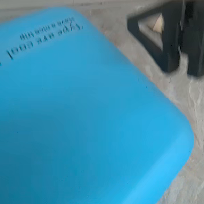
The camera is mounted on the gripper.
The range from the camera to the spot at pixel (x=12, y=80) is 11 inches.
Seen from the camera, the spot at pixel (x=126, y=162) lies at a depth of 10 inches.
The spot at pixel (x=106, y=52) is more remote from the camera than the spot at pixel (x=176, y=135) by 2 inches.
